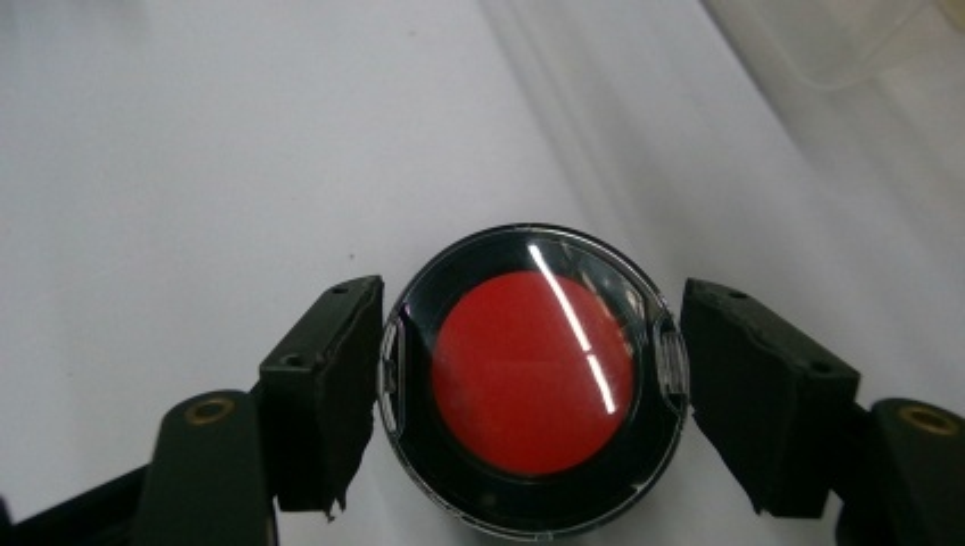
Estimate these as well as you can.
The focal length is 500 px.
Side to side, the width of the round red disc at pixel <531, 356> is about 3.4 centimeters.
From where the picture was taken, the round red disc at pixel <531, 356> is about 8.4 centimeters away.
